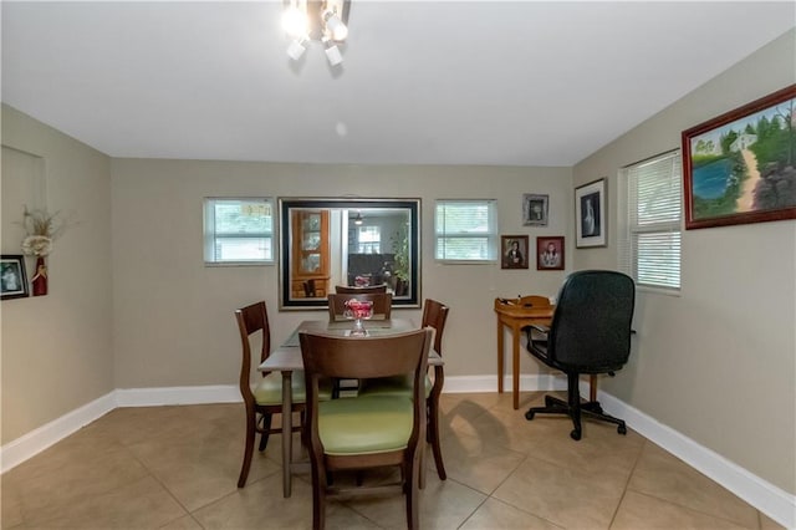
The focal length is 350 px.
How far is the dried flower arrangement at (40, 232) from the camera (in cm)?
231.1
